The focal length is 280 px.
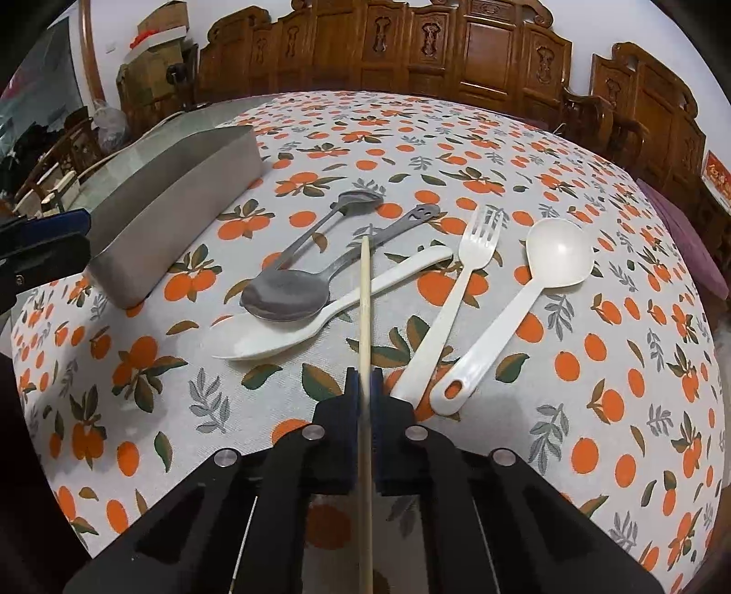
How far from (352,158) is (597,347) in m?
0.28

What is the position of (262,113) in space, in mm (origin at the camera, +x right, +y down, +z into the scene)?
(-208, -399, 446)

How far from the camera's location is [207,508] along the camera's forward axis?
0.04 meters

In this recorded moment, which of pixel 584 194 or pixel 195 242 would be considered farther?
pixel 584 194

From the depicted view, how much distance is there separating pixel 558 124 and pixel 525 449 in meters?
1.22

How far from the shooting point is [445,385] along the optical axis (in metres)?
0.12

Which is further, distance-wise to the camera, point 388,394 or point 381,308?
point 381,308

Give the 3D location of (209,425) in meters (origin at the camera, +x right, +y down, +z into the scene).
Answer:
(-0.077, 0.058, 0.116)

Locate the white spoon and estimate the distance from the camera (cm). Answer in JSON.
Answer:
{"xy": [320, 315], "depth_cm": 14.9}

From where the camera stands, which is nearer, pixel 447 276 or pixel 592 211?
pixel 447 276

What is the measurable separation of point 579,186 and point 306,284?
363mm

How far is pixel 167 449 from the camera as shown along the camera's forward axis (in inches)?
4.17

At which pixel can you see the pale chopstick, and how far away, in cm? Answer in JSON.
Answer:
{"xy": [364, 293], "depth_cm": 15.6}

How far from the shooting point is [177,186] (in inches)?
6.39

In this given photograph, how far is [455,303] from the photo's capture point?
15.1cm

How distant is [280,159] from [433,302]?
246mm

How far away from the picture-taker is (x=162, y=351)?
0.460 feet

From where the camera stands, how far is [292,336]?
0.14 m

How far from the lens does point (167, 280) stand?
0.17 meters
